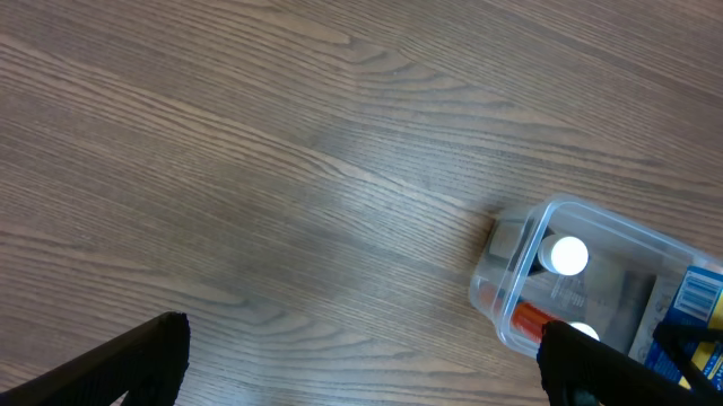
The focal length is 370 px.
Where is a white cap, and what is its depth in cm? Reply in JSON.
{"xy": [563, 249], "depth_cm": 27.3}
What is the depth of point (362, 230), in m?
0.37
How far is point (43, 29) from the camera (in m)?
0.34
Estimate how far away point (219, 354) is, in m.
0.36
